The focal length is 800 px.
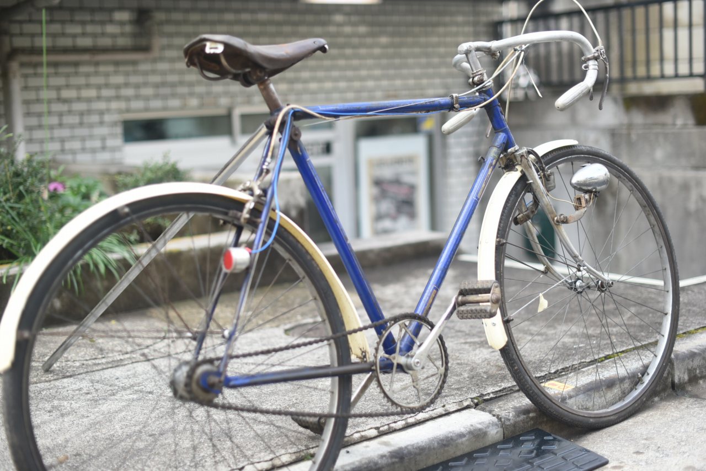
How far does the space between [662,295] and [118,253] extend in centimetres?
329

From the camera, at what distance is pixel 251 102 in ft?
28.9

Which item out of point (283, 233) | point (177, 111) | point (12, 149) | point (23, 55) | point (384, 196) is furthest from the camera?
point (384, 196)

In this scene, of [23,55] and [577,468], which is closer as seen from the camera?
[577,468]

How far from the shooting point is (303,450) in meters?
2.82

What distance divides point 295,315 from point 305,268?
2.44 m

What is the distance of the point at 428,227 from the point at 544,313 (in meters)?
5.99

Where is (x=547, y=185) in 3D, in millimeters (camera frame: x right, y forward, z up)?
(801, 3303, 208)

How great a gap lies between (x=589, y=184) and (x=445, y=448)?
1199mm

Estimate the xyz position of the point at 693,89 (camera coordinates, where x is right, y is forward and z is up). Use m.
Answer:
(4.19, 9.88, 1.80)

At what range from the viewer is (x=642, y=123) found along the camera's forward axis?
8234 millimetres

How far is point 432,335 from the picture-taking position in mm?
2781

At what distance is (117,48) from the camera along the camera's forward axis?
7754mm

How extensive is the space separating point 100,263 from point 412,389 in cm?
213

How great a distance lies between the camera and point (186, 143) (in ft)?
28.2

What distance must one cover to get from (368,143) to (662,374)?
6.93 meters

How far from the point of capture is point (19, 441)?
6.76 feet

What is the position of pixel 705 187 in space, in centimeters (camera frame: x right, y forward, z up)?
(332, 754, 45)

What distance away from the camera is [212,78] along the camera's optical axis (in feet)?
8.43

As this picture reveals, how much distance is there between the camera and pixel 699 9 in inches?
388

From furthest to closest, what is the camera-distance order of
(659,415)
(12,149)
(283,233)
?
(12,149)
(659,415)
(283,233)

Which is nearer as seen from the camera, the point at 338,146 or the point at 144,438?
the point at 144,438

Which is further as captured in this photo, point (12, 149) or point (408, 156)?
point (408, 156)
